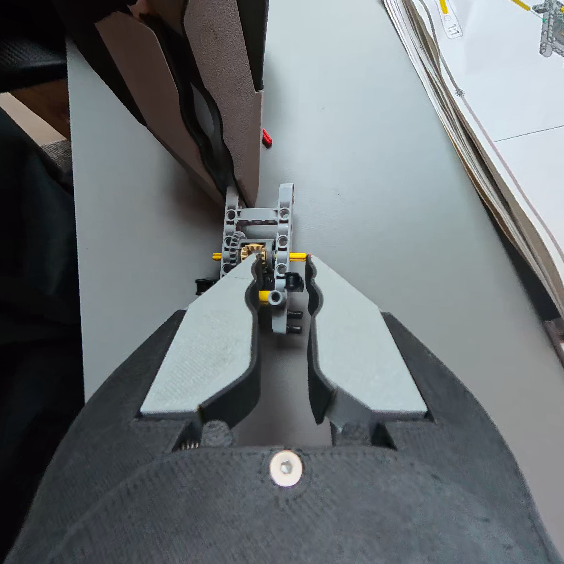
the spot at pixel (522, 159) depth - 16 cm
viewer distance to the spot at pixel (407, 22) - 19 cm
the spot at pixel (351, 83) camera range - 19 cm
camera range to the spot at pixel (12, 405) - 15 cm
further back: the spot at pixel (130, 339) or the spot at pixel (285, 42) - the spot at pixel (285, 42)
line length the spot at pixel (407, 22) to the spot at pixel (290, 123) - 11 cm
